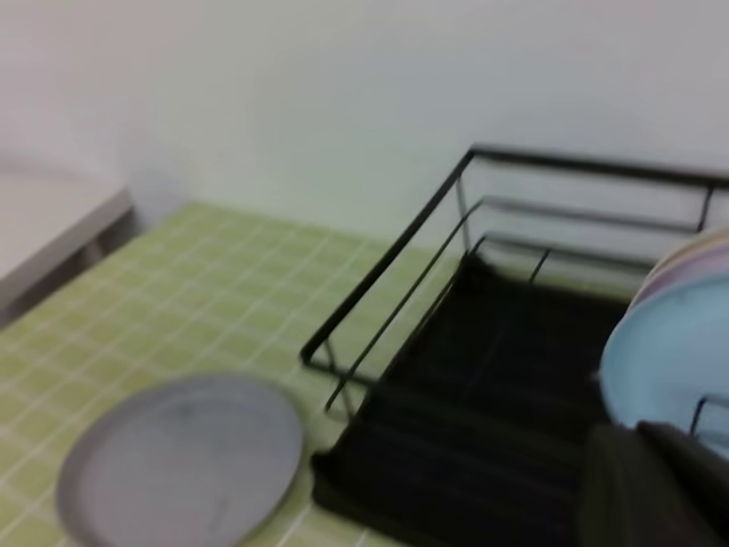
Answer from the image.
depth reading for the spot at <494, 156>:
60 centimetres.
the spot at <43, 148> depth value:
95 centimetres.
3D distance between the spot at <606, 261> and the spot at <43, 148>:
74 centimetres.
3D dist the spot at <309, 47> to the spot at <308, 522>:
41 centimetres.
distant one of the spot at <606, 261>, the spot at <643, 114>:
The spot at <606, 261>.
the spot at <308, 522> distance to camera:
48 centimetres.
lens-to-spot at <309, 47> distance:
64 centimetres.
